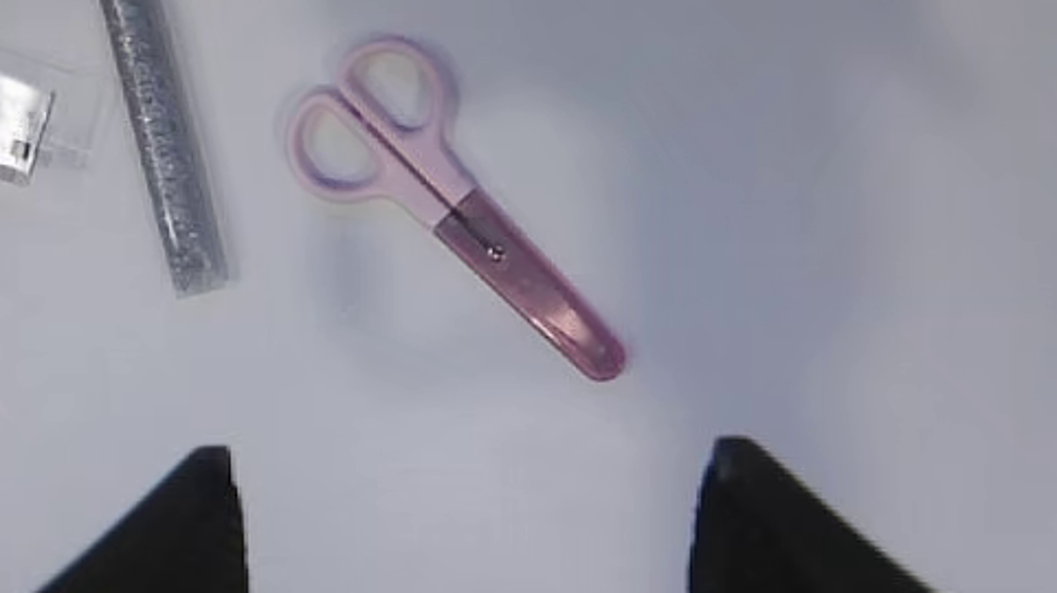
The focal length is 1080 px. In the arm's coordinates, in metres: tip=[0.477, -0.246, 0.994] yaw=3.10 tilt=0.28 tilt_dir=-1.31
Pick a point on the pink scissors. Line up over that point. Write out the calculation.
Pink scissors: pixel (451, 205)
Going straight down, the gripper lands at: (508, 224)
Gap right in the picture: about -0.017 m
Gap up in the picture: about 0.005 m
Picture right, in the arm's axes = (cos(yaw), sin(yaw)) = (cos(3.10), sin(3.10)) = (-0.999, 0.042)
Picture up, in the arm's axes = (-sin(yaw), cos(yaw)) = (-0.042, -0.999)
Move = gap right * picture right + gap up * picture up = -0.017 * (-0.999, 0.042) + 0.005 * (-0.042, -0.999) = (0.017, -0.006) m
Goal = tip + move = (0.477, -0.246) + (0.017, -0.006) = (0.494, -0.252) m
Length of the move = sqrt(0.017^2 + (-0.006)^2) = 0.018 m
Lined up before moving (within 0.02 m)? 0.018 < 0.02, so yes
